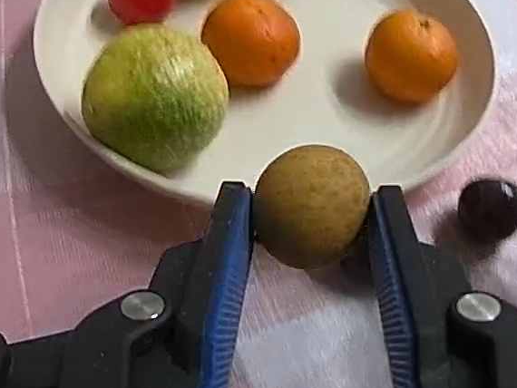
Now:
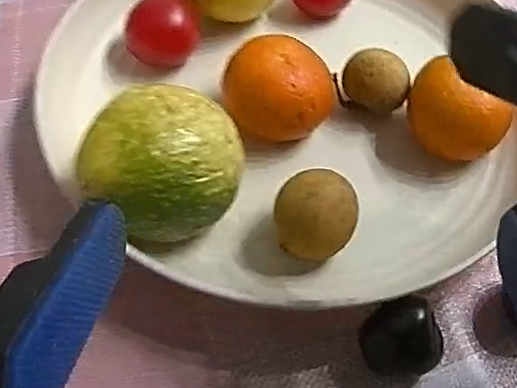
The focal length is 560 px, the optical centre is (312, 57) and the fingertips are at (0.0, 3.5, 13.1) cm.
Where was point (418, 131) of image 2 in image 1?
[374, 76]
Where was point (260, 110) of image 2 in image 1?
[238, 54]
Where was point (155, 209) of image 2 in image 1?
[158, 129]
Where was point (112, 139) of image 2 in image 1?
[119, 67]
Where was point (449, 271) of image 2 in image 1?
[408, 188]
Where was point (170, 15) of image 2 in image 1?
out of view
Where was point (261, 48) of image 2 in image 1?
[237, 3]
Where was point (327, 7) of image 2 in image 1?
out of view
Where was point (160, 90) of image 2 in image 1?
[156, 29]
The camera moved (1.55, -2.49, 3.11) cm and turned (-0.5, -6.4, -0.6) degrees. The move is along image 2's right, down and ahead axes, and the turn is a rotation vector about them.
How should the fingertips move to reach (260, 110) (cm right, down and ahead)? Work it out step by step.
Match in image 1: (238, 54)
Lens distortion: small
Corrected for the turn = (238, 54) rotated by (0.5, 6.4, 0.6) degrees = (301, 49)
Shift in y = 49 - 110 = -61 px
Pixels from centre = 49 - 57 = -8 px
Depth = (focal length * move down - pixels from centre * move ahead) / shift = (560 * (-2.49) - (-8) * 3.11) / (-61) = (-1394.4 - (-24.88)) / (-61) = -1369.52 / (-61) = 22.5 cm
Right of the camera = (x - centre x) * depth / focal length = (260 - 312) * 22.5 / 560 = -2.1 cm
Down from the camera = (y - centre y) * depth / focal length = (110 - 57) * 22.5 / 560 = 2.1 cm
From the fingertips = (right, down, depth) - fingertips = (-2.1, 2.1, 22.5) - (0.0, 3.5, 13.1) = (-2.1, -1.4, 9.4) cm
Between the fingers? no
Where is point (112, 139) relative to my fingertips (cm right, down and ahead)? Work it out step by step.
Match in image 1: (119, 67)
Lens distortion: noticeable, but triangulation still works here
Corrected for the turn = (119, 67) rotated by (0.5, 6.4, 0.6) degrees = (187, 60)
Shift in y = 60 - 139 = -79 px
Pixels from centre = 60 - 57 = 3 px
Depth = (focal length * move down - pixels from centre * move ahead) / shift = (560 * (-2.49) - 3 * 3.11) / (-79) = (-1394.4 - 9.33) / (-79) = -1403.73 / (-79) = 17.8 cm
Right of the camera: about -6.6 cm
Down from the camera: about 2.7 cm
From the fingertips = (right, down, depth) - fingertips = (-6.6, 2.7, 17.8) - (0.0, 3.5, 13.1) = (-6.6, -0.8, 4.7) cm
Between the fingers? no
